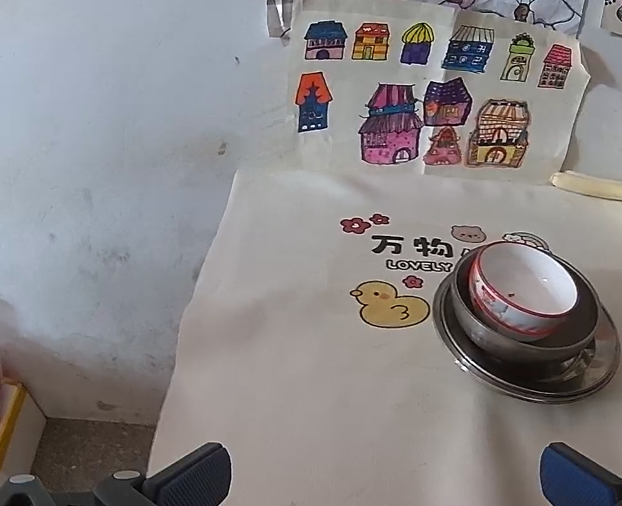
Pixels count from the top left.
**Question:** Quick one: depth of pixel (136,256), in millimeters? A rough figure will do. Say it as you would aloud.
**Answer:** Seven hundred thirty-eight millimetres

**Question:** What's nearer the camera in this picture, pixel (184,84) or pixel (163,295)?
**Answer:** Pixel (184,84)

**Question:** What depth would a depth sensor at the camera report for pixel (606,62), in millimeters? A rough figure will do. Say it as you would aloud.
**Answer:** Five hundred eight millimetres

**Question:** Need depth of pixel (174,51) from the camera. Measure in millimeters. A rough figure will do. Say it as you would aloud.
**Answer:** Five hundred forty-seven millimetres

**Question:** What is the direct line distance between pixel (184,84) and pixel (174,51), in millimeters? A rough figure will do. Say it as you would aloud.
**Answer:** Forty-six millimetres

